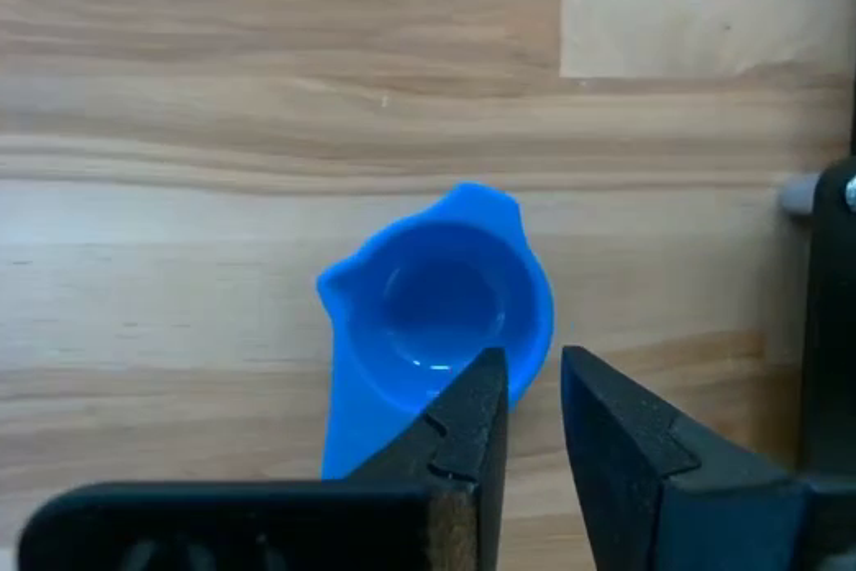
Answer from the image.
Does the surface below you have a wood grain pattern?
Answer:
Yes, it does.
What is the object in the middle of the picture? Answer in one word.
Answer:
Cup
Tell me the distance from the viewpoint to the blue cup near (438,328).
Answer:
0.142 m
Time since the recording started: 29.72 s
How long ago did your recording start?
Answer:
The recording started 29.72 s ago.
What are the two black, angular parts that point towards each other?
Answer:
They are the fingers of your gripper.
